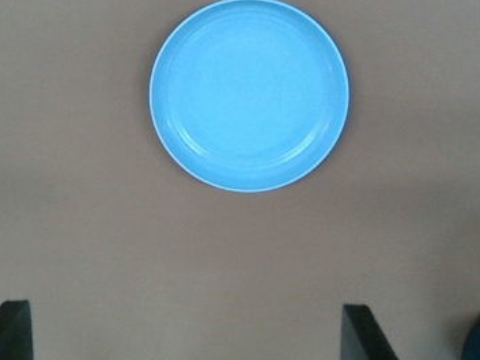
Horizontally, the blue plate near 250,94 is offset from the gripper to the right.
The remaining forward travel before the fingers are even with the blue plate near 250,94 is 0.382 metres.
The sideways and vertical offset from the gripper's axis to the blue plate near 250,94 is 0.039 metres right and 0.048 metres up.
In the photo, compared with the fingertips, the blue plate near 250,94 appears higher.
